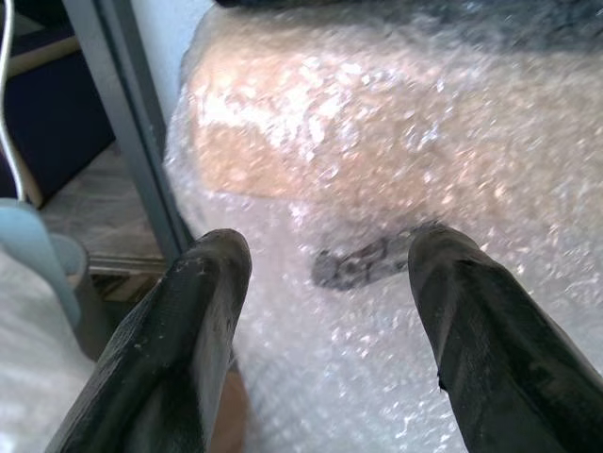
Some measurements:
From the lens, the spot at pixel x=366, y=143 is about 12 centimeters away.
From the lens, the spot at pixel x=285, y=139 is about 13 centimeters away.
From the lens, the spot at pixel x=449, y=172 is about 12 centimeters away.
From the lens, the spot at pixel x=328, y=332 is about 16 centimeters away.
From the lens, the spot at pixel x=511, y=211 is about 12 centimeters away.
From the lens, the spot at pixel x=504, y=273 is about 7 centimeters away.
